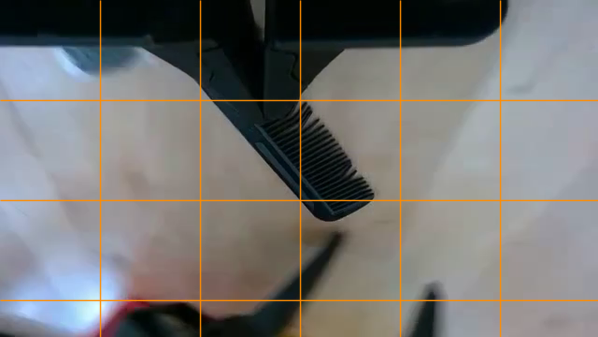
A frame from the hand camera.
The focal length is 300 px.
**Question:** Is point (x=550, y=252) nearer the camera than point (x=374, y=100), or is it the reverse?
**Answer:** point (x=374, y=100)

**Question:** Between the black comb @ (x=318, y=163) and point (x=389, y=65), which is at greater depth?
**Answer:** black comb @ (x=318, y=163)

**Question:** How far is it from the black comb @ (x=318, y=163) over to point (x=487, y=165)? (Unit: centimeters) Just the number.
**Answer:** 6.3

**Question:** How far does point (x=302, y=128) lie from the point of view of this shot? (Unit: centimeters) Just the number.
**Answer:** 11.6

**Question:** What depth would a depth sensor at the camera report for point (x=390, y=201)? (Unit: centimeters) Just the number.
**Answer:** 12.8

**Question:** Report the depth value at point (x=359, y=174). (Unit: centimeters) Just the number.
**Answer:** 12.4

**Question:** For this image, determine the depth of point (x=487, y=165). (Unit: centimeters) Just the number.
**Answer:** 11.0

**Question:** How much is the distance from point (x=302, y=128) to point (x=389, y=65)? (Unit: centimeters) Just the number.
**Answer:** 3.8

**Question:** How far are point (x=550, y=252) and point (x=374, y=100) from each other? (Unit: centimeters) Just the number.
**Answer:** 10.2

